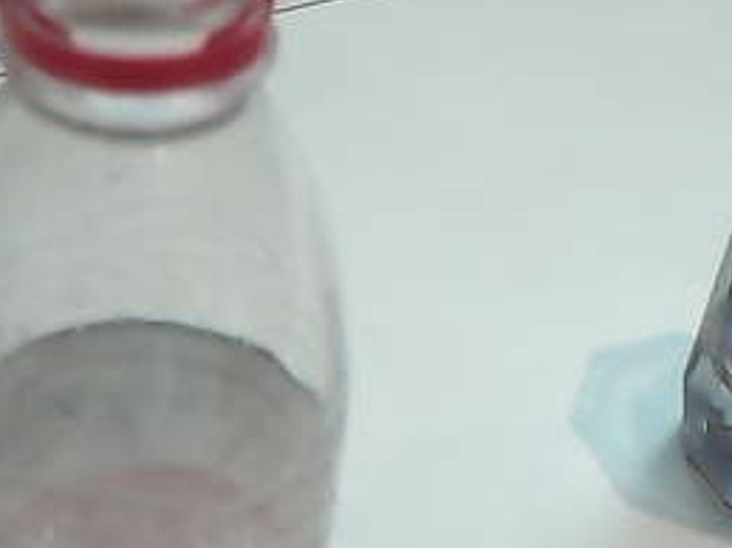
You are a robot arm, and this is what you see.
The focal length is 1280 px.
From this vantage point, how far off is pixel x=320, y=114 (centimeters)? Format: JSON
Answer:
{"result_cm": 50.9}
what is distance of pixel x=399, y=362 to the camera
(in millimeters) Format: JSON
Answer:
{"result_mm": 409}
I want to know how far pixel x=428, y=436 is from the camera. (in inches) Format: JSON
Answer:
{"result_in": 15.2}
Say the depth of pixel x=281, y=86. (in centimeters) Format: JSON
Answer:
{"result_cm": 52.3}
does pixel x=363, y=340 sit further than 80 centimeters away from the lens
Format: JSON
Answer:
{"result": false}
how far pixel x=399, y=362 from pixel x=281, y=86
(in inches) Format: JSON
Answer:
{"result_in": 6.4}
